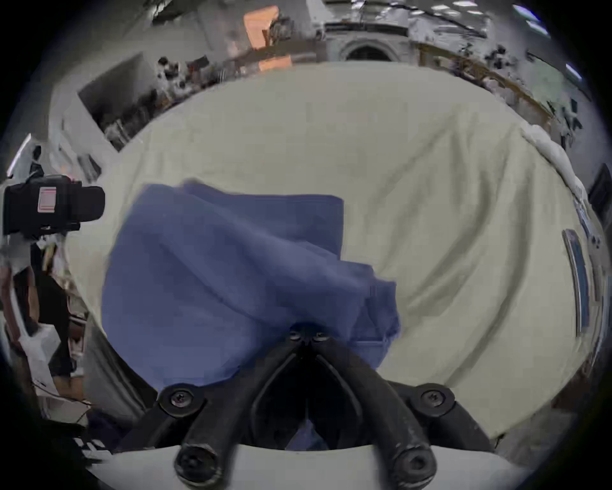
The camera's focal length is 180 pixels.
The actual distance between the spot at (332,86) and the spot at (260,87) is close to 153mm.
The actual distance between the spot at (411,100) and the spot at (262,90) is close to 267mm.
The distance between the lens and the spot at (262,90) is 260mm.
Seen from the camera, the spot at (411,100) lies at a depth of 191mm.
Out of the spot at (332,86) and the spot at (260,87), the one further from the camera is the spot at (260,87).
